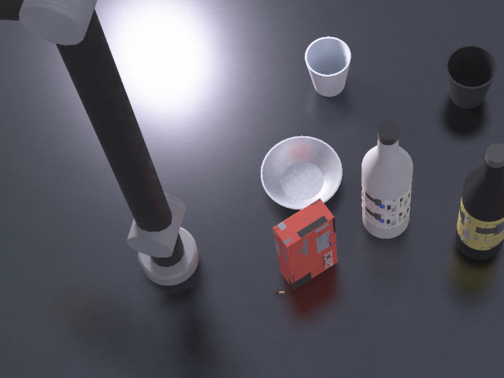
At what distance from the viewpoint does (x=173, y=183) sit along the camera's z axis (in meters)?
2.054

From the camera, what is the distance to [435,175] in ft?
6.624

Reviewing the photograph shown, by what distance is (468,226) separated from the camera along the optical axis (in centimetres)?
185.9

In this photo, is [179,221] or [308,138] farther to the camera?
[308,138]

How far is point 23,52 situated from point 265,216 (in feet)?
1.797

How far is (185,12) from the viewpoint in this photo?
2.197 meters

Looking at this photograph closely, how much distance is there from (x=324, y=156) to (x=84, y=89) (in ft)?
2.188

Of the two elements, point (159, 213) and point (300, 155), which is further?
point (300, 155)

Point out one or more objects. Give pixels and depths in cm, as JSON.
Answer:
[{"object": "bowl", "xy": [301, 172], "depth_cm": 203.8}, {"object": "cup", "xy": [328, 64], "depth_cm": 210.4}]

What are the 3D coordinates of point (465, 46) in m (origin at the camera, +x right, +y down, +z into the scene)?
(0.350, -0.233, 2.014)

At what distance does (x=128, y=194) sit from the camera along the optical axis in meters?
1.712

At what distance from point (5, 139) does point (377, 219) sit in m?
0.666

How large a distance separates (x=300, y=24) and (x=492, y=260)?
1.786 feet

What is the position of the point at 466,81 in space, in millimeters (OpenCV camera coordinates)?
(364, -182, 2084)

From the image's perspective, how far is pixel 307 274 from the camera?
6.341 feet

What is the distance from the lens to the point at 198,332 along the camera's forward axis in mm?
1938

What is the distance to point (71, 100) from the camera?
213.9 centimetres

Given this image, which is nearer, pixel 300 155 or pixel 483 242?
pixel 483 242
